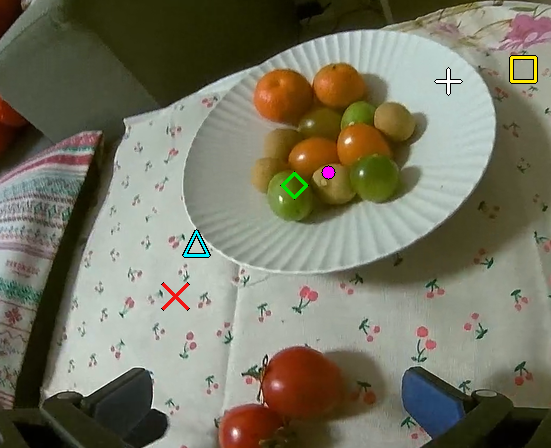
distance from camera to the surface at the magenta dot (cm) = 23.1
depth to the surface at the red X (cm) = 27.9
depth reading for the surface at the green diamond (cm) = 22.6
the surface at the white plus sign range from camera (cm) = 23.1
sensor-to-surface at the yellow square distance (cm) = 26.2
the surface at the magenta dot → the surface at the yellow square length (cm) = 20.6
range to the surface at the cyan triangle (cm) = 29.7
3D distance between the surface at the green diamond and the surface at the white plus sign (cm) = 12.8
